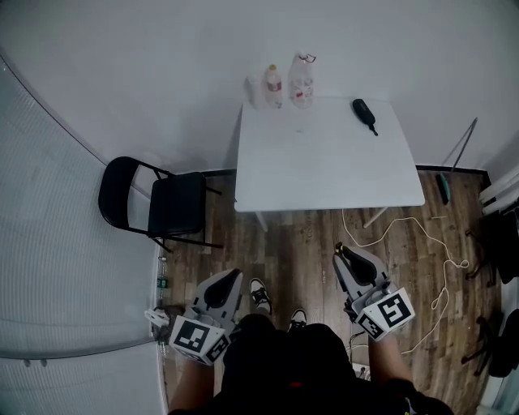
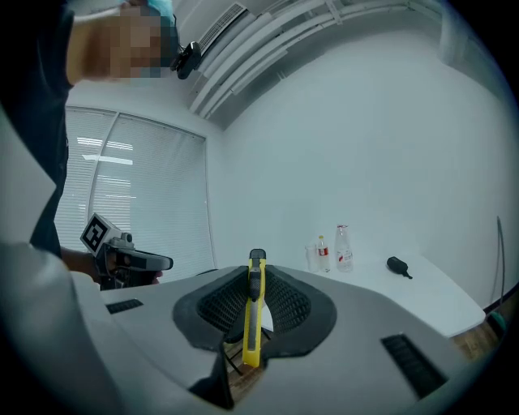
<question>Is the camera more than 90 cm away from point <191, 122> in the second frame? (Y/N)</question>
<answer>Y.</answer>
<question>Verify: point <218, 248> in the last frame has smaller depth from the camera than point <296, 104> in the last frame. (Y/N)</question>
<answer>N.</answer>
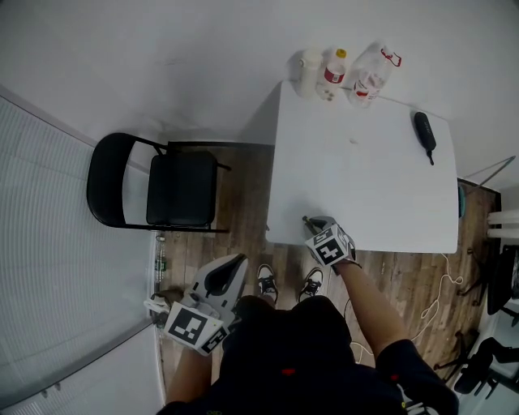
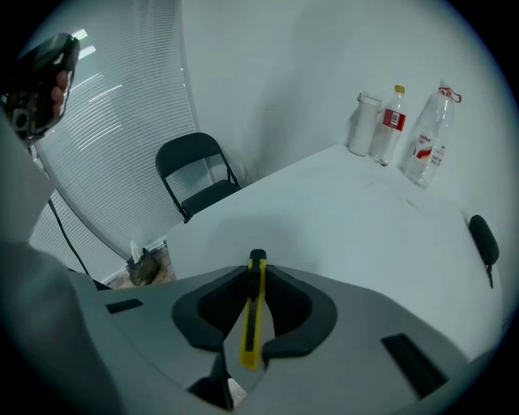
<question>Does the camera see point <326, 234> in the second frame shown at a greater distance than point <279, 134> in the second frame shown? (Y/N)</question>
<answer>N.</answer>
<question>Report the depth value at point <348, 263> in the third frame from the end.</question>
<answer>61.9 cm.</answer>
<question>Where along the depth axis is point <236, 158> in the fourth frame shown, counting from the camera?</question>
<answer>109.4 cm.</answer>
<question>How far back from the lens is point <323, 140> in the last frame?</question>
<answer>45.7 cm.</answer>
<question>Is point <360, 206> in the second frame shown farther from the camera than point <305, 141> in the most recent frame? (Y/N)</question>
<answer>Y.</answer>
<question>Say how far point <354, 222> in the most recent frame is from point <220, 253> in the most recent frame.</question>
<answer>19.7 cm.</answer>
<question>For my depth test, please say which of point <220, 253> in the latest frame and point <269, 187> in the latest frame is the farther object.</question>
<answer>Point <269, 187> in the latest frame.</answer>
